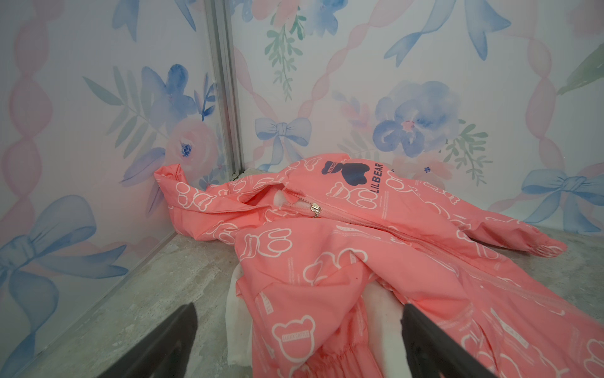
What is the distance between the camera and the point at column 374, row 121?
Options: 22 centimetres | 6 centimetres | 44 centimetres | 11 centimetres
44 centimetres

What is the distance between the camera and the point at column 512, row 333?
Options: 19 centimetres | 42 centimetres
19 centimetres

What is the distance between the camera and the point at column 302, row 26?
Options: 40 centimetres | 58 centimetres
40 centimetres

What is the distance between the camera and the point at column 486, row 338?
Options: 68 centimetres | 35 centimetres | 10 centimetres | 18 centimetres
18 centimetres

